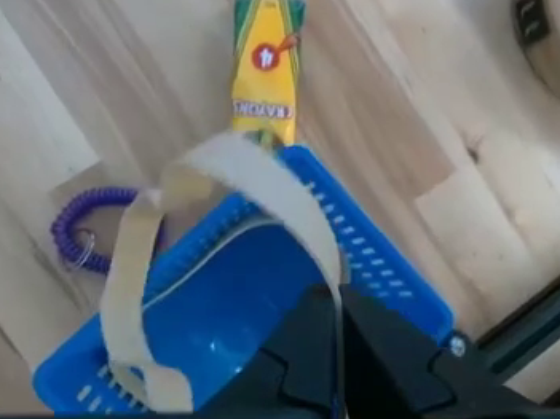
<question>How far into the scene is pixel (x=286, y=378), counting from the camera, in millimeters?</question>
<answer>Somewhere near 65 millimeters.</answer>
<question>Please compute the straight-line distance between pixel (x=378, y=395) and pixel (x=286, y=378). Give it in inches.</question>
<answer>Around 0.7 inches.</answer>
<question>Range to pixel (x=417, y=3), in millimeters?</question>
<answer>Maybe 302 millimeters.</answer>
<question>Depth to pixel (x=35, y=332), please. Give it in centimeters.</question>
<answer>Looks like 26.5 centimeters.</answer>
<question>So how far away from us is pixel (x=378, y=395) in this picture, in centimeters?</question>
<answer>The camera is 7.4 centimeters from pixel (x=378, y=395).</answer>
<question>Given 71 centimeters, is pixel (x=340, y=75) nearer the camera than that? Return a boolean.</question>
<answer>true</answer>
